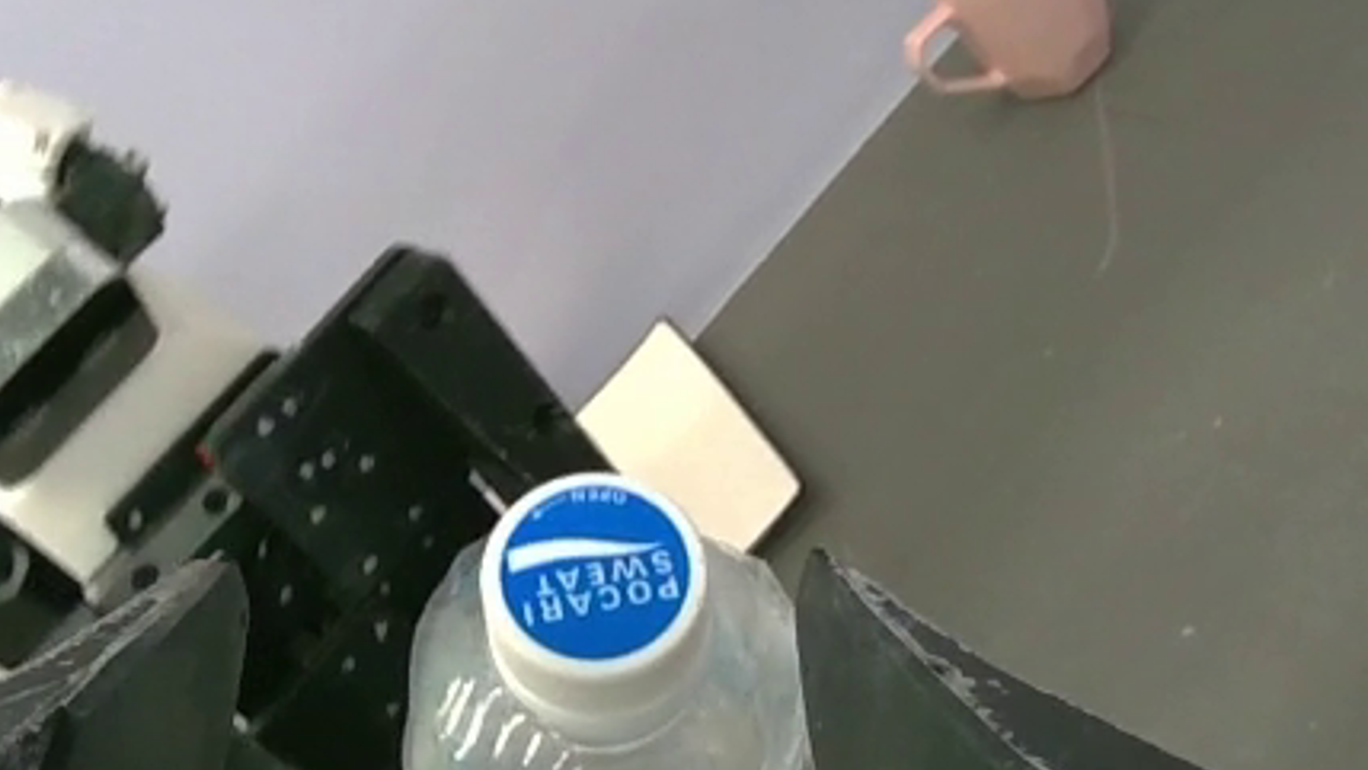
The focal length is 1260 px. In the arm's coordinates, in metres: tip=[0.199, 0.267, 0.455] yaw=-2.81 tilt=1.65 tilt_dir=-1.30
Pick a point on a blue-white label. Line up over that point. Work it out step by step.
Blue-white label: pixel (599, 560)
Going straight down, the gripper lands at: (606, 650)
Offset right in the image ≈ 0.002 m
Offset up in the image ≈ 0.010 m
Image right, in the arm's axes = (cos(yaw), sin(yaw)) = (cos(-2.81), sin(-2.81)) = (-0.946, -0.326)
Image up, in the arm's axes = (-sin(yaw), cos(yaw)) = (0.326, -0.946)
Move = offset right × image right + offset up × image up = 0.002 × (-0.946, -0.326) + 0.010 × (0.326, -0.946) = (0.001, -0.010) m
New position = tip + move = (0.199, 0.267) + (0.001, -0.010) = (0.200, 0.257) m
Distance to move = √(0.001² + (-0.010)²) = 0.010 m
Lined up to begin with (within 0.02 m)? 0.010 < 0.02, so yes
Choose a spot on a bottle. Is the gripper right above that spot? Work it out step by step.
Bottle: pixel (605, 739)
Going straight down, the gripper lands at: (606, 650)
Offset right in the image ≈ -0.012 m
Offset up in the image ≈ -0.001 m
Image right, in the arm's axes = (cos(yaw), sin(yaw)) = (cos(-2.81), sin(-2.81)) = (-0.946, -0.326)
Image up, in the arm's axes = (-sin(yaw), cos(yaw)) = (0.326, -0.946)
Move = offset right × image right + offset up × image up = -0.012 × (-0.946, -0.326) + (-0.001) × (0.326, -0.946) = (0.011, 0.005) m
New position = tip + move = (0.199, 0.267) + (0.011, 0.005) = (0.210, 0.272) m
Distance to move = √(0.011² + 0.005²) = 0.012 m
Lined up (within 0.02 m)? 0.012 < 0.02, so yes
